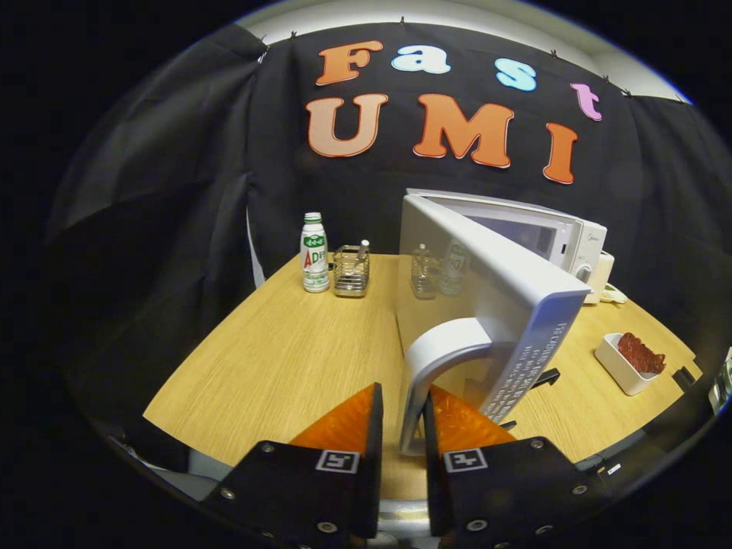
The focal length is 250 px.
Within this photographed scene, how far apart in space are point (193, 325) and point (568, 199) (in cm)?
152.4

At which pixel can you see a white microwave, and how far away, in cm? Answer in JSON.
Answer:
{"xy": [575, 240], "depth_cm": 36.0}

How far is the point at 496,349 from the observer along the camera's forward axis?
10.0 centimetres

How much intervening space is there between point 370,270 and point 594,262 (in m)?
0.586

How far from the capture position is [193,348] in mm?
686

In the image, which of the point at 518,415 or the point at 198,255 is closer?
the point at 518,415

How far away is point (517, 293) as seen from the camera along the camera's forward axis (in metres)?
0.087

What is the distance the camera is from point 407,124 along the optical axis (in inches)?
28.67

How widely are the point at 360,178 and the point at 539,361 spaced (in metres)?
0.895

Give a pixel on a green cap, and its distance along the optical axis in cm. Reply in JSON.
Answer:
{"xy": [313, 218], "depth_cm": 51.1}

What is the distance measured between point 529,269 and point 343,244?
2.984 ft

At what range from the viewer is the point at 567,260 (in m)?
0.385

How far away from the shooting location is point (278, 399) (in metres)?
0.265

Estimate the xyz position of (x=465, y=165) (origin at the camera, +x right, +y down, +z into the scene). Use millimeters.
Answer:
(341, -457, 764)

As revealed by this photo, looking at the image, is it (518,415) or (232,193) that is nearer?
(518,415)

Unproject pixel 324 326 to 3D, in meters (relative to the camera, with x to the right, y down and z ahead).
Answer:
(-0.077, 0.107, 0.439)

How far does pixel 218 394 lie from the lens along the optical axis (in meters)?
0.254

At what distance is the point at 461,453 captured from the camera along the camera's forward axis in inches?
2.31

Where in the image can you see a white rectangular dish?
[621,366]

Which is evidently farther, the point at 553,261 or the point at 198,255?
the point at 198,255

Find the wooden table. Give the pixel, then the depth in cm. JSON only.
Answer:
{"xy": [285, 358], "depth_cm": 34.6}

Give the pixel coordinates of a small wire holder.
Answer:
[351, 271]
